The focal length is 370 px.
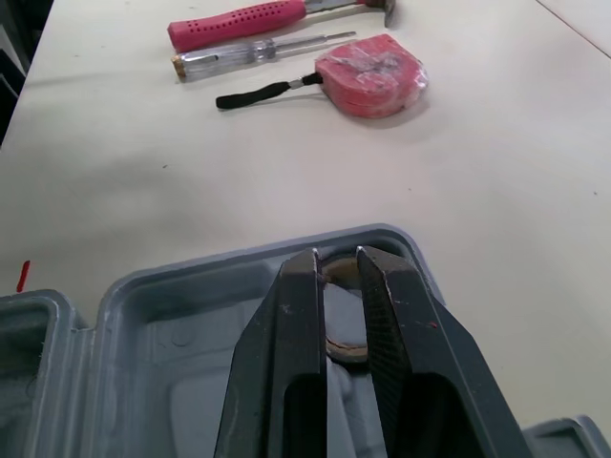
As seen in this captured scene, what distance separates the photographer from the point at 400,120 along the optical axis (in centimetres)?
21.1

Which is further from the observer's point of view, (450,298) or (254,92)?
(254,92)

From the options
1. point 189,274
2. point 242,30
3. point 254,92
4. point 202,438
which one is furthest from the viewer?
point 242,30

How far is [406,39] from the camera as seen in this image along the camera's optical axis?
0.851ft

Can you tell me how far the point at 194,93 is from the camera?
23.6 cm

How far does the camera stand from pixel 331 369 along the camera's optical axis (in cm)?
12.1

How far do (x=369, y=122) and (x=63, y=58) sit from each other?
23.2cm

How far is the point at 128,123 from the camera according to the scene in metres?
0.221

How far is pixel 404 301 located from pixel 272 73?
21.4cm

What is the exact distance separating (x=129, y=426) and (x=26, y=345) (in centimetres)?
5.1

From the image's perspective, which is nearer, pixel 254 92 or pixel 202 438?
pixel 202 438

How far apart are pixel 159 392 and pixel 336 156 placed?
0.135 metres

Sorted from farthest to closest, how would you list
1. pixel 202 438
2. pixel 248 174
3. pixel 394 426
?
pixel 248 174, pixel 202 438, pixel 394 426

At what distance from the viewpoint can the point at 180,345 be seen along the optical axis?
0.136 metres

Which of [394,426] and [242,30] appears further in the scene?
[242,30]

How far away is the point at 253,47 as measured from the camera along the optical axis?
0.254m

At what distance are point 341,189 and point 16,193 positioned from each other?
0.558 feet

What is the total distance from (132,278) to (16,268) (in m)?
0.073

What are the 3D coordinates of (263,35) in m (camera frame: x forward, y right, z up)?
(0.272, -0.032, 0.144)

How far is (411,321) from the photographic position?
0.064 m

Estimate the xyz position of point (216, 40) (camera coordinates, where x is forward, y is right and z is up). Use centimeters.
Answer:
(26.6, -6.5, 13.7)

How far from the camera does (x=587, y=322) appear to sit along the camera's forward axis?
137mm

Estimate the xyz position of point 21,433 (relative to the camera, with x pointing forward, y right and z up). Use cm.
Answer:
(11.8, -9.1, -6.4)
